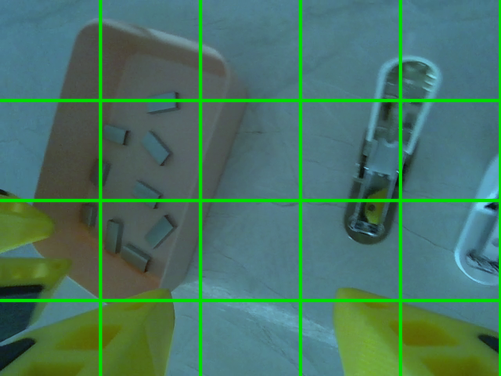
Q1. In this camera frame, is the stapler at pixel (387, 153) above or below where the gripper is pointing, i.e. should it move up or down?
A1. up

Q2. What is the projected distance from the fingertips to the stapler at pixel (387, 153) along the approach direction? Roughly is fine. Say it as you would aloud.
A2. nine centimetres

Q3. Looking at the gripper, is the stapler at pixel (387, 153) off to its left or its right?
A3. right

